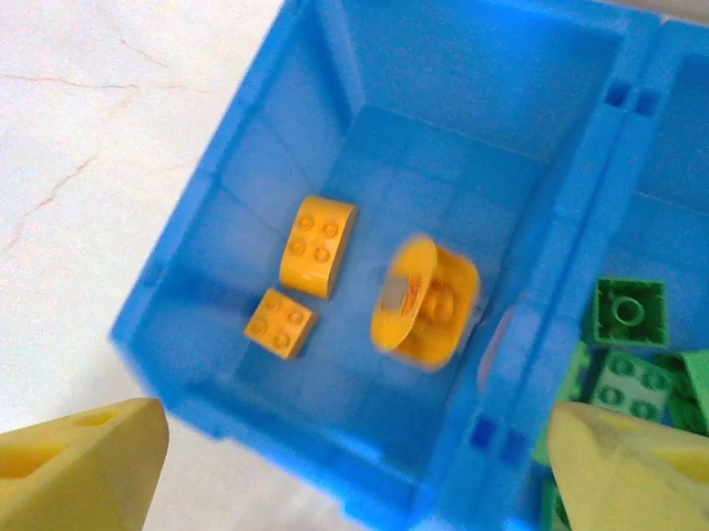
Q: dist the point at 71,149 to the blue tray at 334,66? Answer in cm. Number only.
A: 23.6
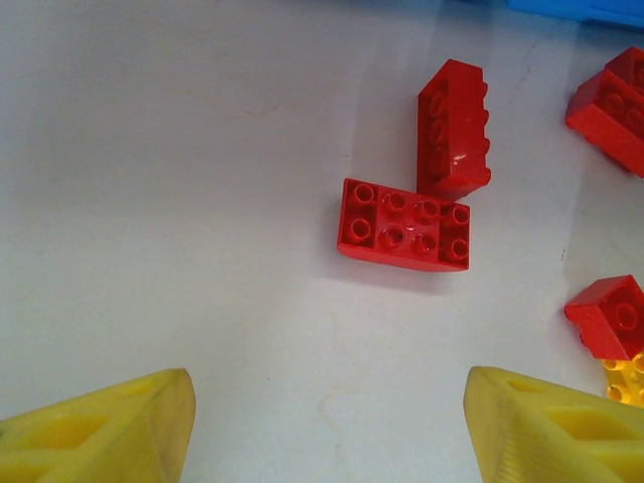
Q: dist the tipped red brick at 455,130 to the flat red brick at 405,224? Answer in cm. Number only.
A: 5.1
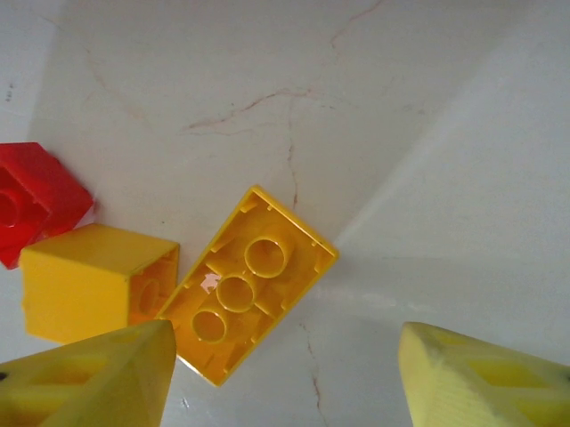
Q: dist the point at 433,174 to the yellow brick at 249,285? Answer in cm. Number only.
A: 6.6
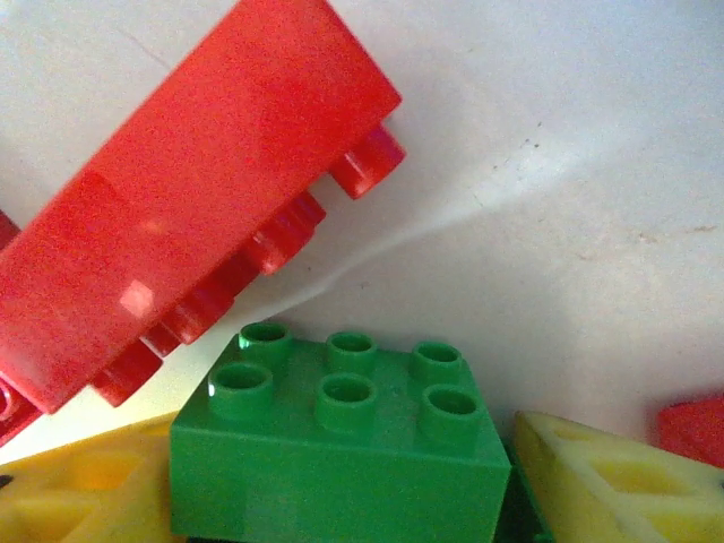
Q: dist the green brick at 339,436 to the point at 164,493? Answer in cm. Number only.
A: 3.0
